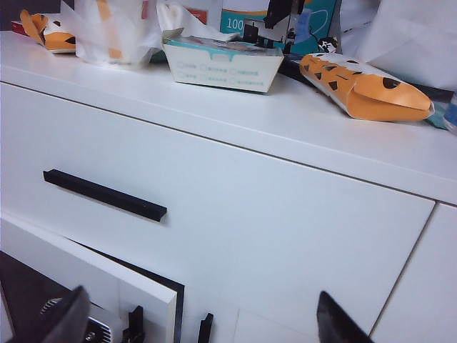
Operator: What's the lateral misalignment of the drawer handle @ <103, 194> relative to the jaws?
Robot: The horizontal offset in the image from the tool tip to the drawer handle @ <103, 194> is 13.2 centimetres left.
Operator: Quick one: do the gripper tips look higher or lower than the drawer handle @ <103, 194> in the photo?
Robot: In the photo, the gripper tips appear lower than the drawer handle @ <103, 194>.
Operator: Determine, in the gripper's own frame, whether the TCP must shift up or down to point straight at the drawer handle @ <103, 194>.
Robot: For pointing at the drawer handle @ <103, 194>, the required vertical shift in gripper coordinates is down.
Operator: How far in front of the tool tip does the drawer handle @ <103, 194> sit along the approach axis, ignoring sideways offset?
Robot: The fingertips would draw level with the drawer handle @ <103, 194> after a forward move of 21.5 centimetres.
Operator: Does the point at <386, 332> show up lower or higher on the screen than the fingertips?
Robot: In the camera image, the point at <386, 332> appears lower than the fingertips.
